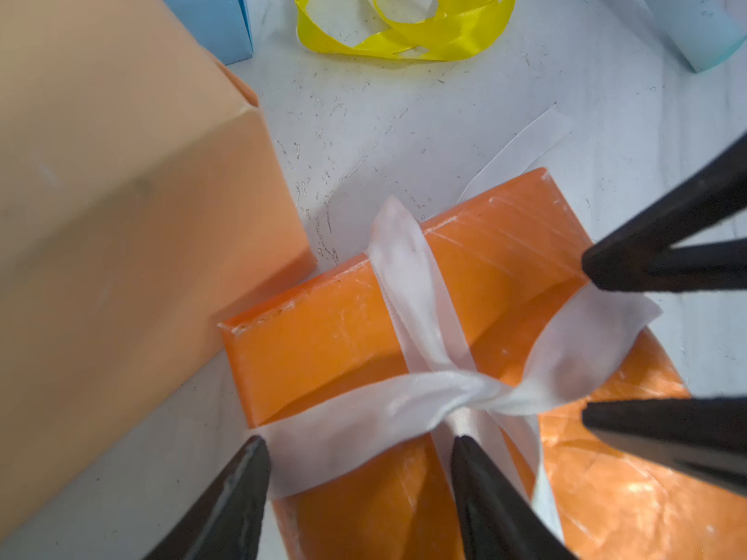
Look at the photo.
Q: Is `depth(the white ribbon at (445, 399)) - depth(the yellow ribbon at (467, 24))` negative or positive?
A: negative
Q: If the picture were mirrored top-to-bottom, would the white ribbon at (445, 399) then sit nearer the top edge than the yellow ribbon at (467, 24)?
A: yes
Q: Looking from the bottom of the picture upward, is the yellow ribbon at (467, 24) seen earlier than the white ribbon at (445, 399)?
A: no
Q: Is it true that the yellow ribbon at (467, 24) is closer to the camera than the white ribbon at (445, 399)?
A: no
